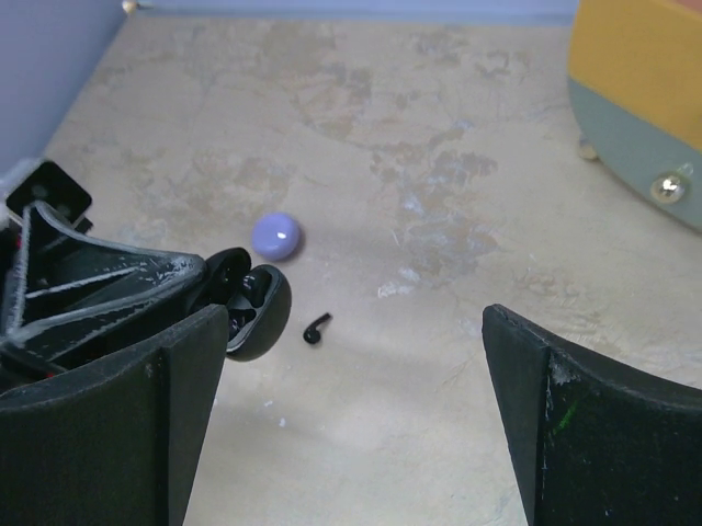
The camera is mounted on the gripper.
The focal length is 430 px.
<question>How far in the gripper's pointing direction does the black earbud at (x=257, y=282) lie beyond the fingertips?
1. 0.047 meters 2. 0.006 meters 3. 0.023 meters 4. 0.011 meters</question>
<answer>1</answer>
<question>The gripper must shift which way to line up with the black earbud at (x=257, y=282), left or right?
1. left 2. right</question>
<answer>1</answer>
